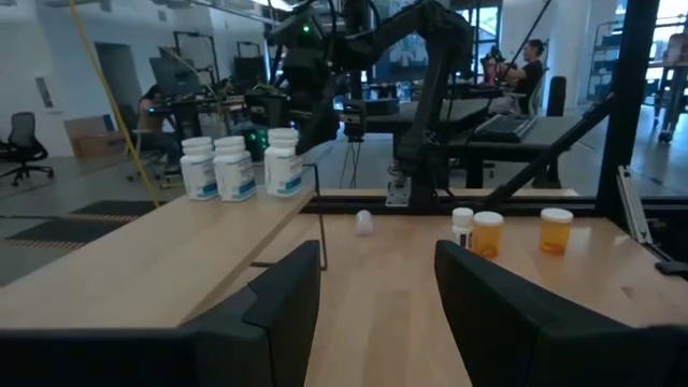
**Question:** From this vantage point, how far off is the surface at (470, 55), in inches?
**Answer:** It's roughly 28.1 inches from the lens.

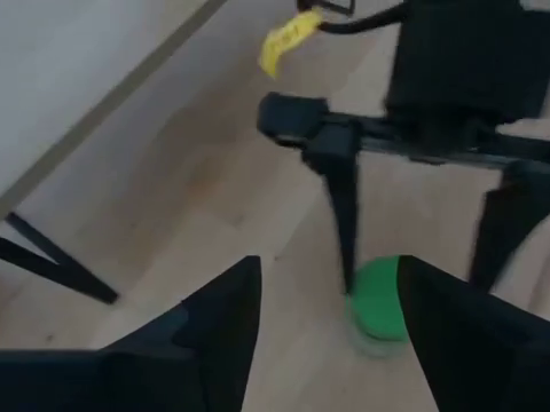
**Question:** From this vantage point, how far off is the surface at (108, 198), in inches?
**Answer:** It's roughly 14.4 inches from the lens.

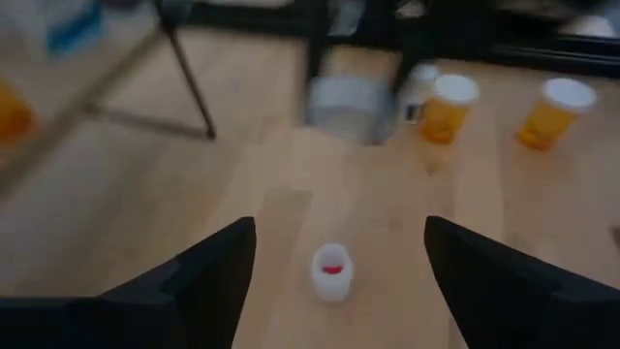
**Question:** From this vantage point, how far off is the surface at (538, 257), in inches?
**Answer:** It's roughly 11.1 inches from the lens.

